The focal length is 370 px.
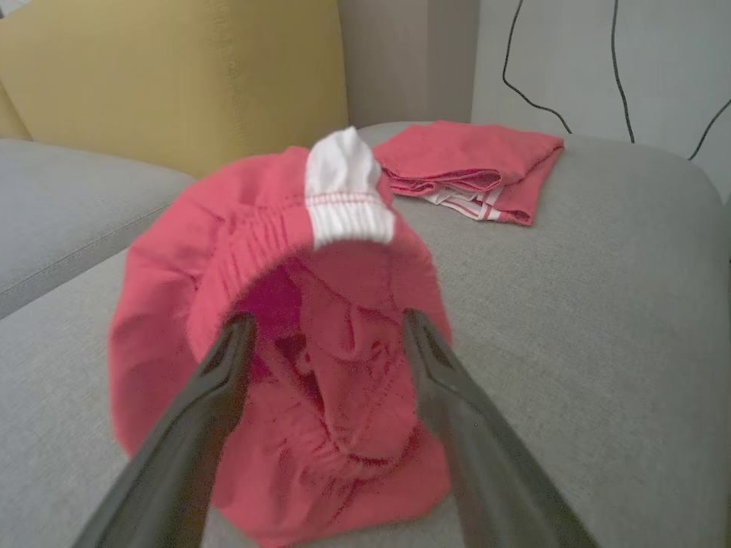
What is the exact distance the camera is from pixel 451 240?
1.031 feet

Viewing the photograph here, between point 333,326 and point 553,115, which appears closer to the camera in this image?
point 333,326

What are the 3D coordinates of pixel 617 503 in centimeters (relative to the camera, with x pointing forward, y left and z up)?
(17.2, -11.5, -10.5)

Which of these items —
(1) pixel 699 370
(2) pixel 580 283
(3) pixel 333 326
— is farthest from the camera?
(2) pixel 580 283

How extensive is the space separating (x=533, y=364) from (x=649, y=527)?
8.8 cm

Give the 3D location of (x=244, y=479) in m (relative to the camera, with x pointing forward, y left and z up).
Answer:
(0.133, 0.045, -0.078)

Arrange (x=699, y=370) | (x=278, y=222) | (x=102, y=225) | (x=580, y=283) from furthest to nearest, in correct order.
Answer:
(x=102, y=225) → (x=580, y=283) → (x=699, y=370) → (x=278, y=222)

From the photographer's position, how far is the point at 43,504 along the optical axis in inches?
5.98

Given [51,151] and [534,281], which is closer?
[534,281]

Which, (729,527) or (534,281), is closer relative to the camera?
(729,527)

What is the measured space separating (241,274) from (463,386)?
0.185 feet

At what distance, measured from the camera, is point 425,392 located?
3.28 inches

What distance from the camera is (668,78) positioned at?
0.752 meters

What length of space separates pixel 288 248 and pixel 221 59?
0.581 meters

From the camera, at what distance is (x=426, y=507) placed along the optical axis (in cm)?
15.1

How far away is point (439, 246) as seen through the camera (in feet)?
1.012

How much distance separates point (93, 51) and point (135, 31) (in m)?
0.179

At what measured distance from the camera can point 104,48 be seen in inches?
25.49

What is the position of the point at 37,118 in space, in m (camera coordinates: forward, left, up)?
(1.003, 0.973, 0.470)

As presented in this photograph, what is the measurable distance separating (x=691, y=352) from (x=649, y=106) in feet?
2.461

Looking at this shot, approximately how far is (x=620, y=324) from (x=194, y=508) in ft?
0.907

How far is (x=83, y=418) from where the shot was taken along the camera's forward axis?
0.622 ft

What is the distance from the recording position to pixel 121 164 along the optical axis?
691 millimetres
